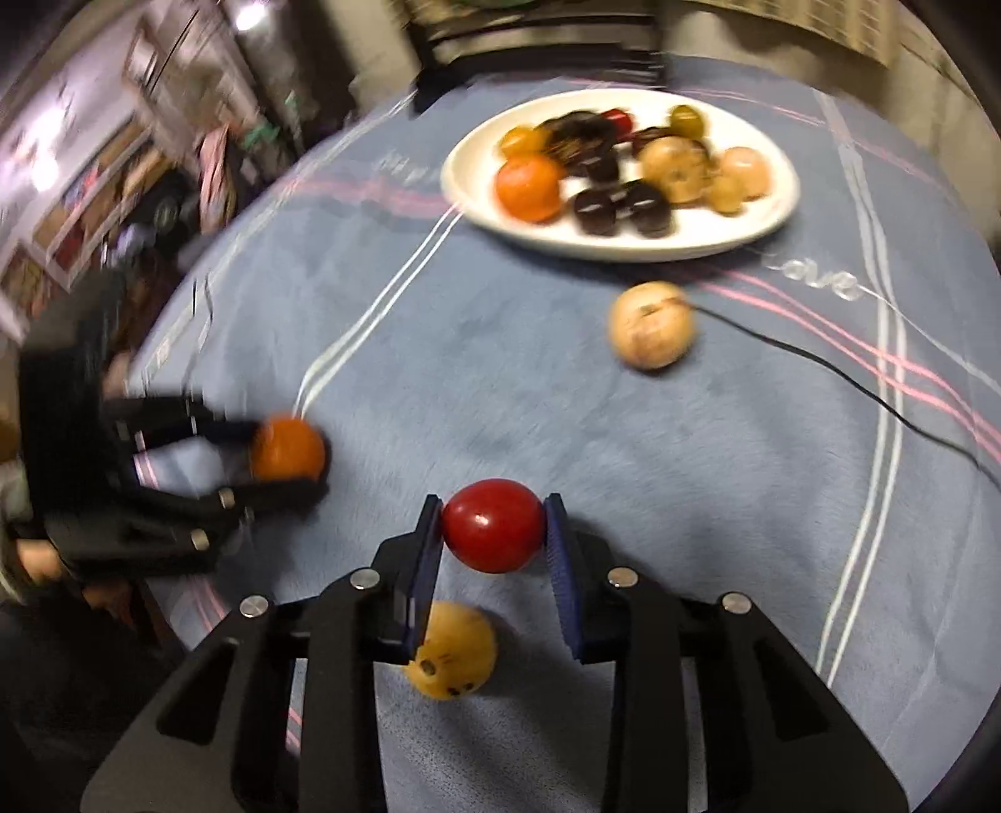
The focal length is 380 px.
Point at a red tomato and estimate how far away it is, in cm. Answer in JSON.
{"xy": [495, 520], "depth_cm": 10.6}
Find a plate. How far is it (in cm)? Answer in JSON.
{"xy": [463, 182], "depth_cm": 24.2}
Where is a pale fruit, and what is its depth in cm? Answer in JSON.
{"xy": [651, 323], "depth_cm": 15.2}
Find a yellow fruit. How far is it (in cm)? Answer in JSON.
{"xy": [457, 656], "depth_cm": 11.0}
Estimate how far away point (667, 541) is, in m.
0.135
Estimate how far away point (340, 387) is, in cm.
21.7
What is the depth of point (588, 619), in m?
0.066
